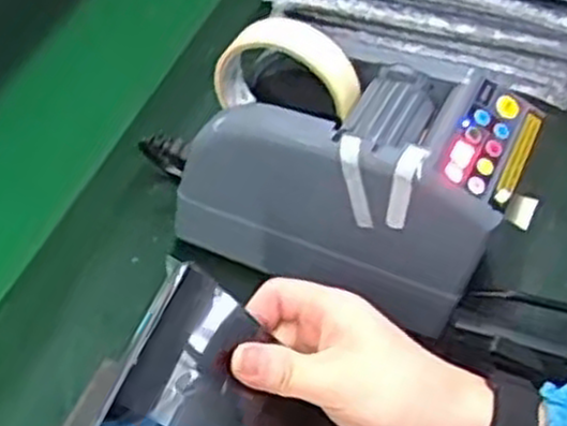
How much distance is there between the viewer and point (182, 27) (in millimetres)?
767

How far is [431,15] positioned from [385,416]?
41.6cm

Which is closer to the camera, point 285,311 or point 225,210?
point 285,311

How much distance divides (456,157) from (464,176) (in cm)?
1.3

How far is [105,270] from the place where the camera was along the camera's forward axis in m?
0.608

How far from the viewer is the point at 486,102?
1.718ft

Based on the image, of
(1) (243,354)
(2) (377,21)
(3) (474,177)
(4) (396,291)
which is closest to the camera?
(1) (243,354)

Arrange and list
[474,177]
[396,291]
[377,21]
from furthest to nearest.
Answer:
[377,21], [396,291], [474,177]

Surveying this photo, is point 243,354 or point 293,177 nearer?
point 243,354

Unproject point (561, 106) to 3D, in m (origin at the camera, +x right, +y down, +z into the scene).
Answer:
(0.230, -0.088, 0.717)

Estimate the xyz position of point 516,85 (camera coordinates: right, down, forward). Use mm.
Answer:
(193, -106, 719)

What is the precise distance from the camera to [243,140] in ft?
1.689

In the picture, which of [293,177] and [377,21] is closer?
[293,177]

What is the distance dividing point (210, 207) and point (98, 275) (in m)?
0.107

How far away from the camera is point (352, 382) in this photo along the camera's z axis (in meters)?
0.413

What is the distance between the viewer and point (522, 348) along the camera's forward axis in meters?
0.452

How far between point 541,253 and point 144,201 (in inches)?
11.35

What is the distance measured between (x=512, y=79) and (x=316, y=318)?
372 mm

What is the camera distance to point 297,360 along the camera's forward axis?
41.7 cm

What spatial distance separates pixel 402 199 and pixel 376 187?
0.62 inches

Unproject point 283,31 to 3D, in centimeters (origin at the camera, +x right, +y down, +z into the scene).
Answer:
(0.0, -10.6, 50.7)

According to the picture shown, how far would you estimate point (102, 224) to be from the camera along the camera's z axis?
61.9cm

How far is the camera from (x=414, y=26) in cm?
73.3
